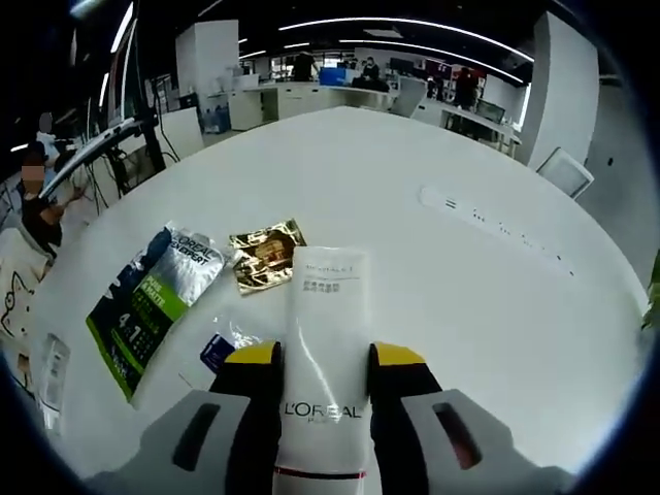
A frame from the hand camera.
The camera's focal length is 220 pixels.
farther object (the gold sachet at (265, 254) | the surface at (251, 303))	the gold sachet at (265, 254)
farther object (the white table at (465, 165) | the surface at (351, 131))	the surface at (351, 131)
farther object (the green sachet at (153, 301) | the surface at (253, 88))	the surface at (253, 88)
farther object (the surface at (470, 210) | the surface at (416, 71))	the surface at (416, 71)
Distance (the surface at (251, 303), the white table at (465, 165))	17.4 in
